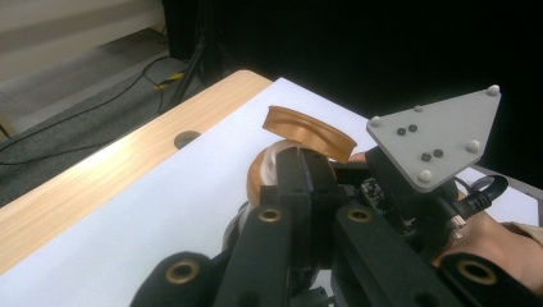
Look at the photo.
Check whether the distance from the camera to the point at (164, 53) is below 120 centimeters.
[A] Yes
[B] No
B

From the camera, how far is the point at (104, 202)?
[A] 37 centimeters
[B] 64 centimeters
A

What's the z-distance of the point at (320, 13) from the camera?
[A] 45 centimeters
[B] 91 centimeters
[C] 186 centimeters
[D] 380 centimeters
B

Could you estimate how far the point at (401, 164) is from the camera?
[A] 7 centimeters
[B] 10 centimeters
[C] 14 centimeters
[D] 5 centimeters
C

